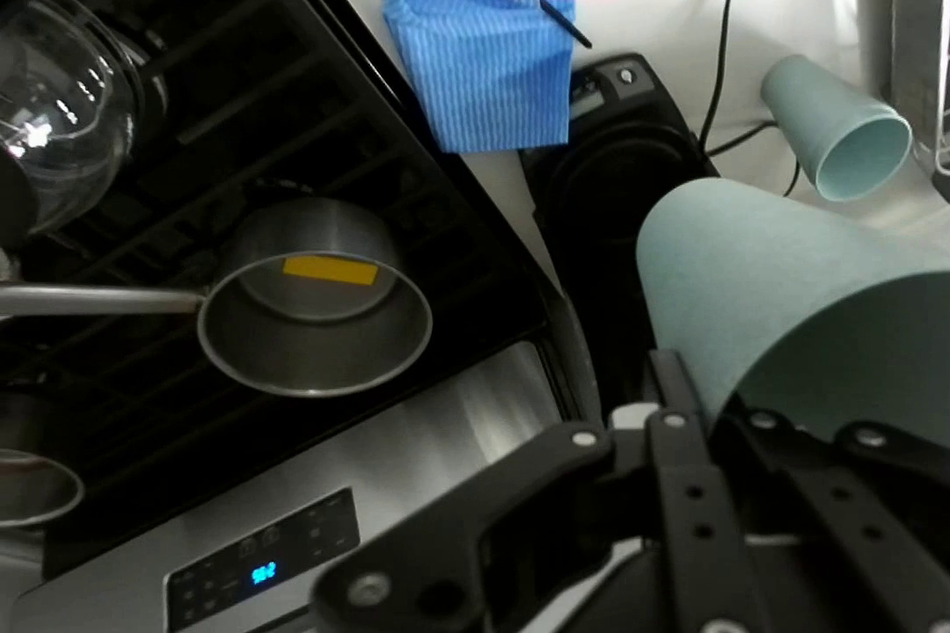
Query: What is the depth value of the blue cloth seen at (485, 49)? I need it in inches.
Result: 21.3 in
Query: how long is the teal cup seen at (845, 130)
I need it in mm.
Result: 158 mm
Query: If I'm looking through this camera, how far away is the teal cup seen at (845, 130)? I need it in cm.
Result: 54.1 cm
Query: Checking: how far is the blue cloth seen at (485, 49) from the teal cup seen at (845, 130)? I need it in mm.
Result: 309 mm
